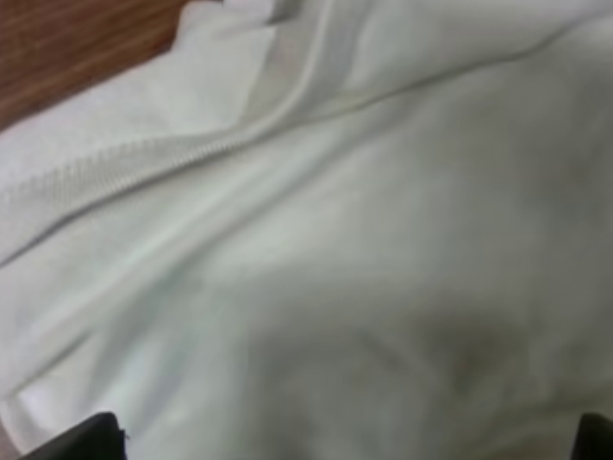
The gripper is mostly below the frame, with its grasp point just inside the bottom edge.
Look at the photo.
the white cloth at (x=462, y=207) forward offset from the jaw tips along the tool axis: 7.7 centimeters.
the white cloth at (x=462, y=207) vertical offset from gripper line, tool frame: Up: 1.5 centimeters.
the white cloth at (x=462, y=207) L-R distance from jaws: Right: 3.3 centimeters.
